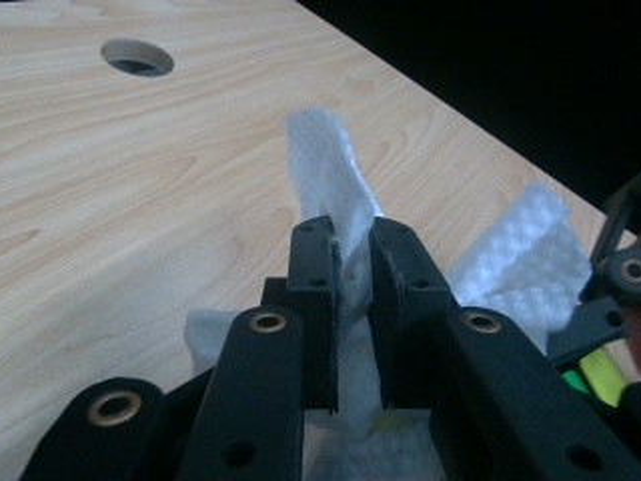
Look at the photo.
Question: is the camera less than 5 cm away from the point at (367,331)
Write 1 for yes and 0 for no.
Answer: 0

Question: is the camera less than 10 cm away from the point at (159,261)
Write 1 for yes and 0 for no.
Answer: 0

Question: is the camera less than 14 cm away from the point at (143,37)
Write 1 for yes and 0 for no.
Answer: 0

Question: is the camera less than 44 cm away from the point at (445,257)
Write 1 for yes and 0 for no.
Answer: 1

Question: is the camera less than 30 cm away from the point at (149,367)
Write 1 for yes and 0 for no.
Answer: 1

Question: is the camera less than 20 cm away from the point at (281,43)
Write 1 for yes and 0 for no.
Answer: 0

